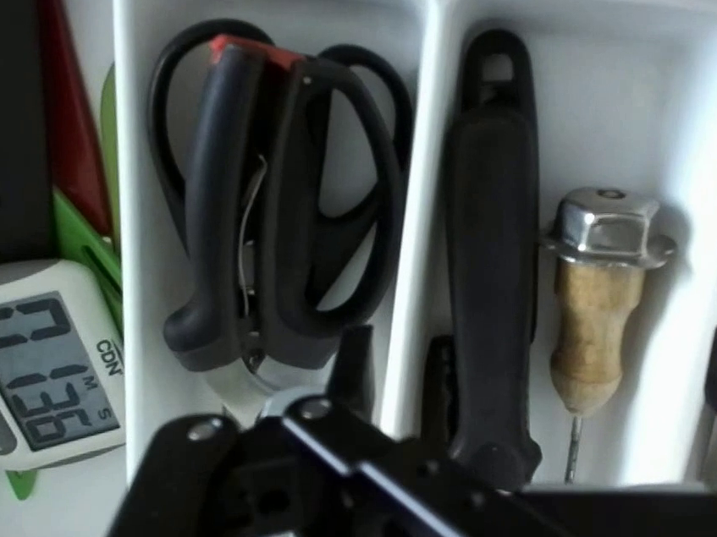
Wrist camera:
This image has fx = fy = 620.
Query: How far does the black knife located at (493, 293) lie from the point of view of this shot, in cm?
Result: 20 centimeters
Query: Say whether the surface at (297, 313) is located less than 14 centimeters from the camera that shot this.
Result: no
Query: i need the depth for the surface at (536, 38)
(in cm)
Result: 20 centimeters
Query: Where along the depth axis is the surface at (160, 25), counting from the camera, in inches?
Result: 8 inches
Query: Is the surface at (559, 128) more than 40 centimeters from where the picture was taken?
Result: no
